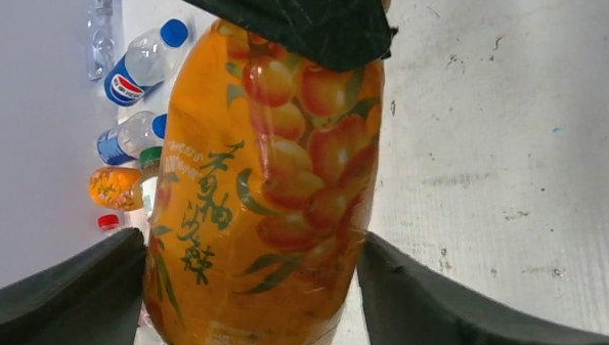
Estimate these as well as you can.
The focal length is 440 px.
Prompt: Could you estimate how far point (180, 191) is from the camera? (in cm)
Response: 10.2 cm from the camera.

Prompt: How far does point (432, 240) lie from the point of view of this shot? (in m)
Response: Close to 0.316 m.

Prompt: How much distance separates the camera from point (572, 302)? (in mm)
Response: 255 mm from the camera.

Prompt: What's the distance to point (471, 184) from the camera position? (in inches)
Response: Close to 11.7 in.

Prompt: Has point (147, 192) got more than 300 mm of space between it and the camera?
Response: yes

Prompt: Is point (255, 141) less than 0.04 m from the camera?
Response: no

